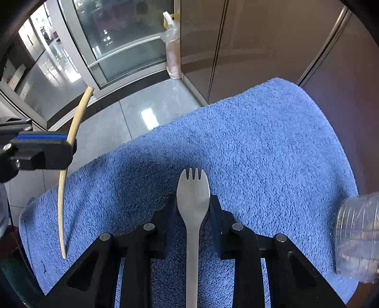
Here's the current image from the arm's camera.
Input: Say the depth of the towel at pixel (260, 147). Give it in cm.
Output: 14.5
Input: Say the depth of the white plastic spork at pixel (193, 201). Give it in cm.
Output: 11.5
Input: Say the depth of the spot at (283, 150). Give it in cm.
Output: 14.4
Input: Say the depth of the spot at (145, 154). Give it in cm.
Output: 13.8
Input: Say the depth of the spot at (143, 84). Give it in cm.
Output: 74.5
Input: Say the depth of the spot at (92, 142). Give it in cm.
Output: 63.4
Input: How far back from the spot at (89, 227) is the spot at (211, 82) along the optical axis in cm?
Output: 36.8
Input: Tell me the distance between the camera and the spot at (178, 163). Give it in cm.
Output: 13.7
